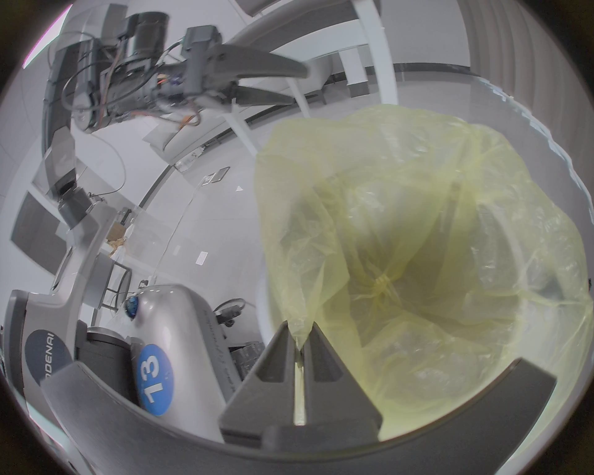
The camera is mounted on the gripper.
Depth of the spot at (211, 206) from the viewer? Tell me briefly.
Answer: 82.4 cm, roughly.
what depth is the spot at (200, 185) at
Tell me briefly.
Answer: 112.4 cm from the camera.
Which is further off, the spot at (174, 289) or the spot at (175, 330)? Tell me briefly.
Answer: The spot at (174, 289), by depth.
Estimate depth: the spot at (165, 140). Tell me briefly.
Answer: Close to 156.3 cm.
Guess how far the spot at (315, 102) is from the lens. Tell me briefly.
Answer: Somewhere near 105.9 cm.
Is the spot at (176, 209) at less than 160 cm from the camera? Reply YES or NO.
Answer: YES
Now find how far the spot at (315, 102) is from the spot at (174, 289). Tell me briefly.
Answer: Straight line: 149.2 cm.
